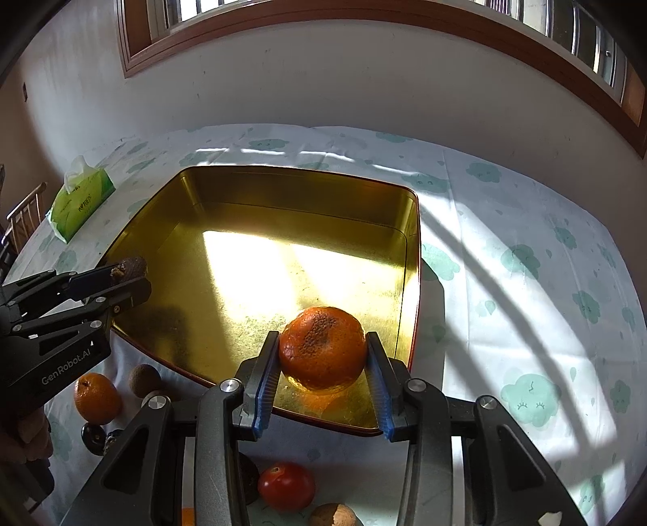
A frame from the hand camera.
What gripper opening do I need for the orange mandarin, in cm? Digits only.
3.7
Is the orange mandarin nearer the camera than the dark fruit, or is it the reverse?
orange mandarin
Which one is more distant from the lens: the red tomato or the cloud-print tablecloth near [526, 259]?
cloud-print tablecloth
